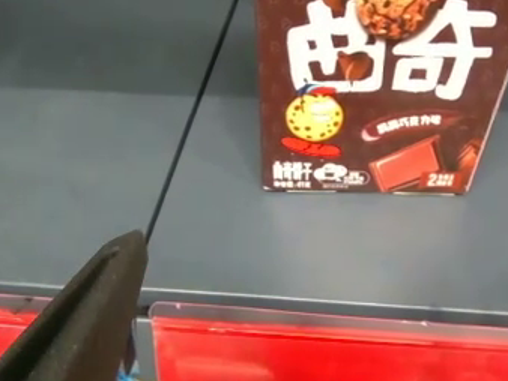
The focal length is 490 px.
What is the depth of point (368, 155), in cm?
20.7
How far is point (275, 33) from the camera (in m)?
0.170
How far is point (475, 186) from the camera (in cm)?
22.7
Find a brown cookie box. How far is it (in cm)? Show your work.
Location: (388, 92)
Edges: (260, 94), (504, 94)
Apparent size = 504 − 260 = 244 px
Physical size ≈ 9.1 cm
Distance = focal length × physical size / apparent size = 490 × 9.1 / 244 = 18.3 cm
